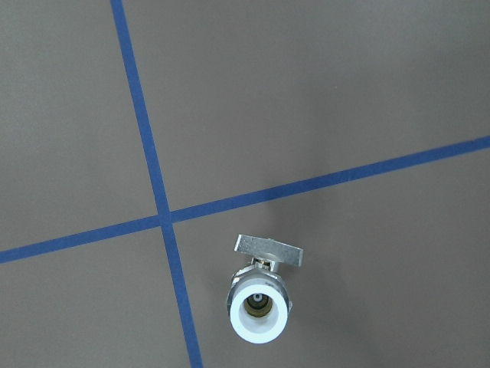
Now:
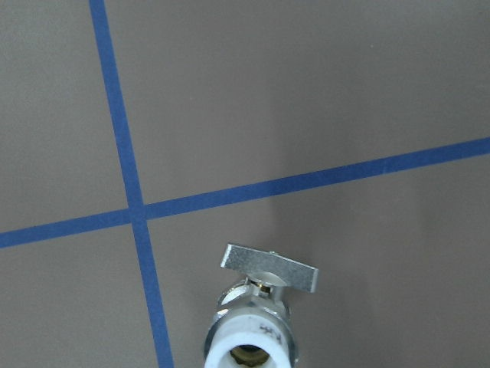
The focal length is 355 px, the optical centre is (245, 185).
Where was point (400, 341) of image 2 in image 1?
[367, 306]
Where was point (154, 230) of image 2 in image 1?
[178, 230]
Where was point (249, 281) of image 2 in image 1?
[254, 261]
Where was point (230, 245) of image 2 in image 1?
[240, 235]
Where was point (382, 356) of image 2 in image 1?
[355, 318]
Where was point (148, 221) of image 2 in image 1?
[173, 224]
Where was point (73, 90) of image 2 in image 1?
[112, 126]
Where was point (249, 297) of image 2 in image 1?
[256, 268]
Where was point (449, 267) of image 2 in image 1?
[401, 249]
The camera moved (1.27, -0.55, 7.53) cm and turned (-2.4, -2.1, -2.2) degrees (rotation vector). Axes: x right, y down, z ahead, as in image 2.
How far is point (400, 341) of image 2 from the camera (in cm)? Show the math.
Same point in image 1: (367, 306)
Lens distortion: small
With the camera's turn undone = (367, 306) rotated by (2.4, 2.1, 2.2) degrees = (375, 296)
Parallax in y = 296 − 341 = -45 px
Pixels from centre = 296 − 185 = 111 px
Depth = (focal length × move down − pixels from centre × move ahead) ÷ parallax = (355 × (-0.55) − 111 × 7.53) ÷ (-45) = (-195.25 − 835.83) ÷ (-45) = -1031.08 ÷ (-45) = 22.9 cm
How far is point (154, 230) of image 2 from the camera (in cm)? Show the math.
Same point in image 1: (178, 230)
Lens distortion: small
With the camera's turn undone = (178, 230) rotated by (2.4, 2.1, 2.2) degrees = (190, 212)
Parallax in x = 190 − 154 = 36 px
Pixels from centre = 190 − 245 = -55 px
Depth = (focal length × move right − pixels from centre × move ahead) ÷ parallax = (355 × 1.27 − (-55) × 7.53) ÷ 36 = (450.85 − (-414.15)) ÷ 36 = 865 ÷ 36 = 24.0 cm
